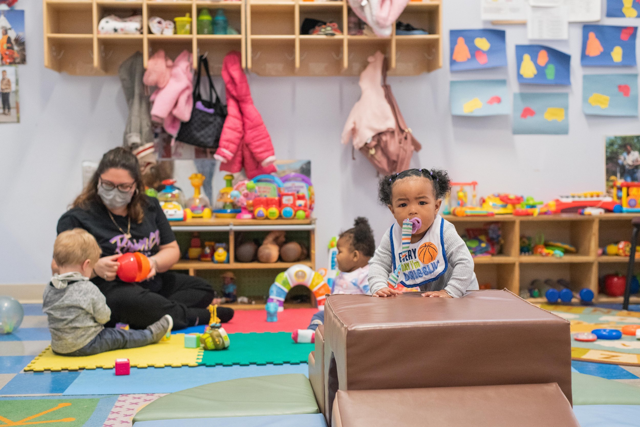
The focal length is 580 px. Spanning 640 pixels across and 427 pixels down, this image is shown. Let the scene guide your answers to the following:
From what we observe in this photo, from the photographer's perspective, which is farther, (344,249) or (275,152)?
(275,152)

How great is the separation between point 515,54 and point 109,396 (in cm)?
380

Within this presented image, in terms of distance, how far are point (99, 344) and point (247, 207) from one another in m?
1.64

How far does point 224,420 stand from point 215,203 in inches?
118

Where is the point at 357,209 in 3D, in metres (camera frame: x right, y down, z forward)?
(0.29, -0.03, 4.54)

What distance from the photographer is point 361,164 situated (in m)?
4.52

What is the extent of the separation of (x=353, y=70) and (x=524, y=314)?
3.33 meters

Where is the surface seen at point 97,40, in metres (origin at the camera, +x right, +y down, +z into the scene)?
(-1.53, -1.19, 4.00)

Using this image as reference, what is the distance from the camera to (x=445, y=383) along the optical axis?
53.8 inches

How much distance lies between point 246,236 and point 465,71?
212 centimetres

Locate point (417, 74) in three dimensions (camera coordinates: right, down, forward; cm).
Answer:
(75, -108, 450)

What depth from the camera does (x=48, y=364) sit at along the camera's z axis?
2643mm

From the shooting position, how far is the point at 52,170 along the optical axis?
14.5 feet

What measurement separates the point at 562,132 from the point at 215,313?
9.93 ft

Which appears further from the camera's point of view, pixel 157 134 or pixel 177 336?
pixel 157 134

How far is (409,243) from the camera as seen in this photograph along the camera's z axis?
2023 mm

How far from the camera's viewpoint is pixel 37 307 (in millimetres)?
4176

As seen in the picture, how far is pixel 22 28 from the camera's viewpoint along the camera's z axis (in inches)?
169

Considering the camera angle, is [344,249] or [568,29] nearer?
[344,249]

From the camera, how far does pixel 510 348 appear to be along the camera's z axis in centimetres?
137

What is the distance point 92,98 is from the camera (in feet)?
14.4
